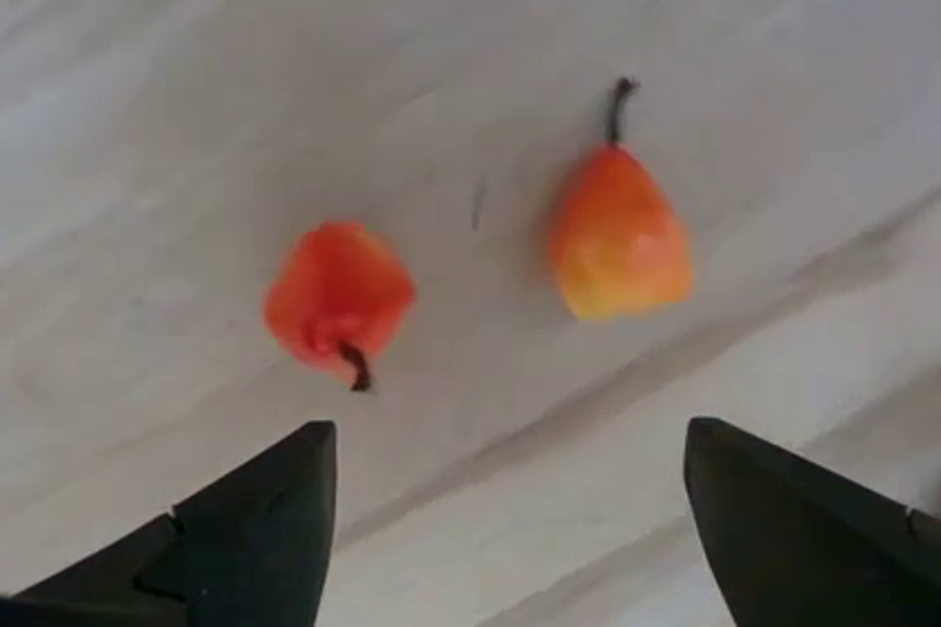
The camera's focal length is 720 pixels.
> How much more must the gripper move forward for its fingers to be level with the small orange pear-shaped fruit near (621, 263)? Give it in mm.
Around 45 mm to go.
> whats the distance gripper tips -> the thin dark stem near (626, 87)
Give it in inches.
Looks like 3.6 in.
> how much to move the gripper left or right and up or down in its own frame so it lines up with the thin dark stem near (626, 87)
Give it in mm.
You'd move 30 mm right and 49 mm up.
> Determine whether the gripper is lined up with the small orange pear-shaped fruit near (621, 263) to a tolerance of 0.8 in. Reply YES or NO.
NO
